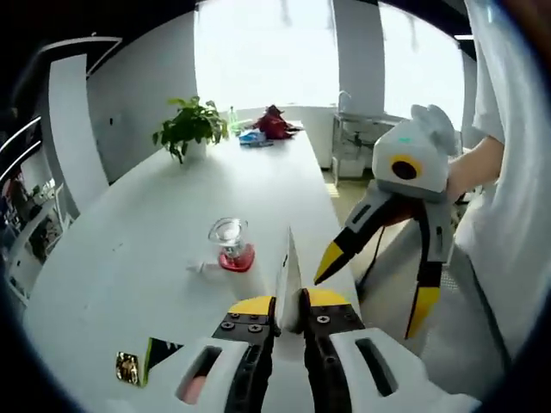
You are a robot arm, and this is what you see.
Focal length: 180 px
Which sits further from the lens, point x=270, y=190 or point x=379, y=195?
point x=270, y=190
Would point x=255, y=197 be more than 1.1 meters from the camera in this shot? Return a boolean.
False
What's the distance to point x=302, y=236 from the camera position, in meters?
0.399
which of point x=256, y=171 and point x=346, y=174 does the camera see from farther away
point x=346, y=174
